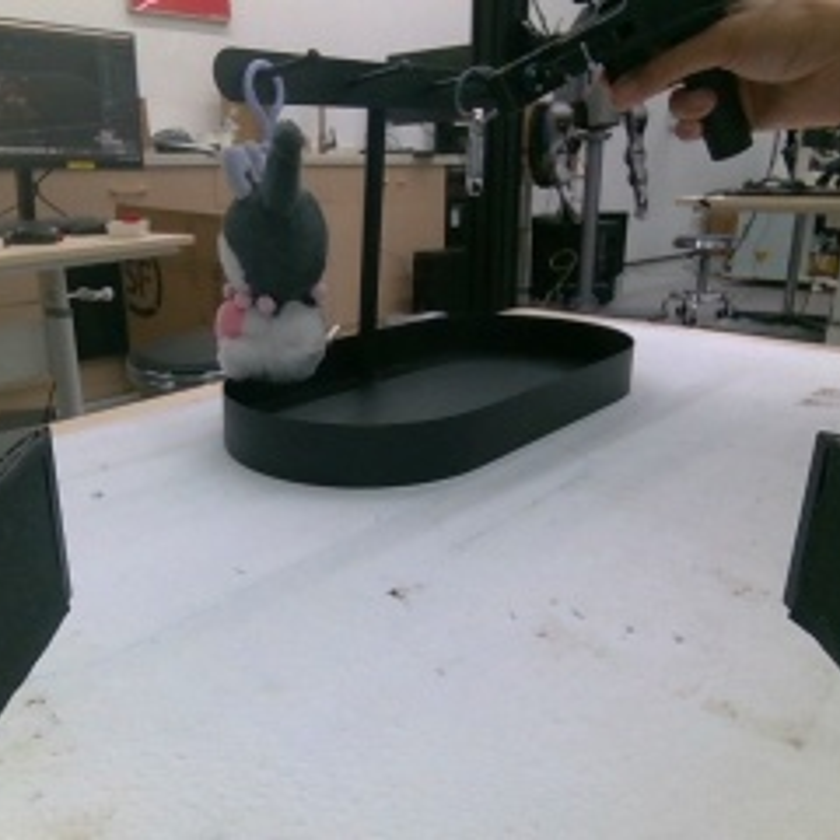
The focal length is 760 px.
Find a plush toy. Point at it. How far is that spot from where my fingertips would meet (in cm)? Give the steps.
Where the fingertips would meet: pixel (420, 461), depth ≈ 11.2 cm
Plush toy: pixel (274, 232), depth ≈ 36.5 cm
Forward = object depth − fingertip depth = 36.5 − 11.2 = 25.3 cm
Right of the fingertips ≈ -4.6 cm
Down from the fingertips ≈ -9.5 cm
Total distance = √(forward² + right² + down²) = √(25.3² + (-4.6)² + (-9.5)²) = 27.4 cm
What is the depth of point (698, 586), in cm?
25.3
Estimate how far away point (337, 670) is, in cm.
21.3
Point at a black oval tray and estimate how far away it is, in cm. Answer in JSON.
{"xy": [428, 393], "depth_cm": 47.6}
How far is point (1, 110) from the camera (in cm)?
172.6
